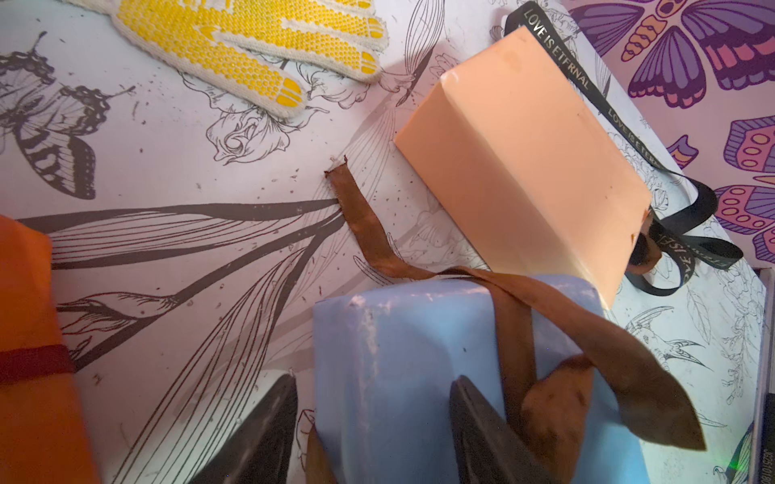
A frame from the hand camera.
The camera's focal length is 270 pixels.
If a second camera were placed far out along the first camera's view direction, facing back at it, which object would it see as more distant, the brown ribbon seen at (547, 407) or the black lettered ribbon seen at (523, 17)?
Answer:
The brown ribbon
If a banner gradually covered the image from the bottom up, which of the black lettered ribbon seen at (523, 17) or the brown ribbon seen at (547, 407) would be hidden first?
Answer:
The brown ribbon
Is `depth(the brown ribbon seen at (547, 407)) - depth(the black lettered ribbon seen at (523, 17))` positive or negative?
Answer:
Negative
